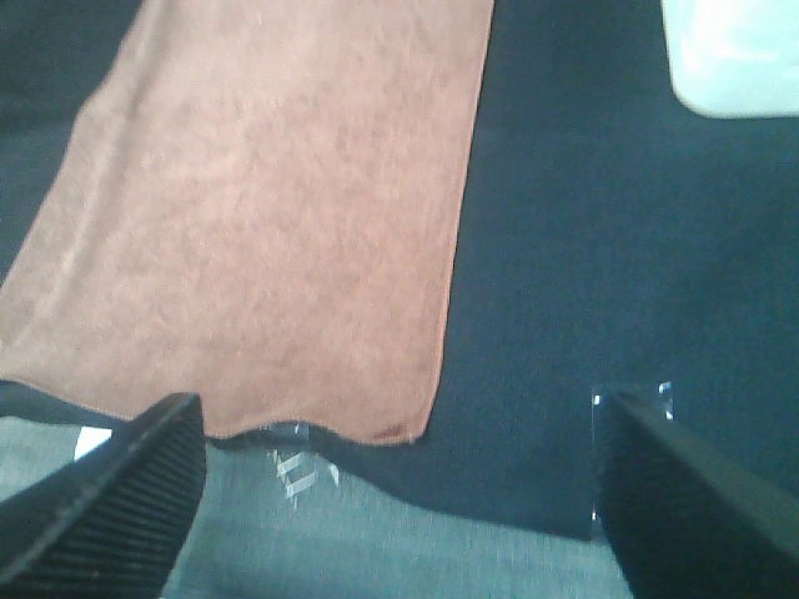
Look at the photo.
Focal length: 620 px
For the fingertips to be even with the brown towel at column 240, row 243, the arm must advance 32.5 centimetres.
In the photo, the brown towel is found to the left of the gripper.
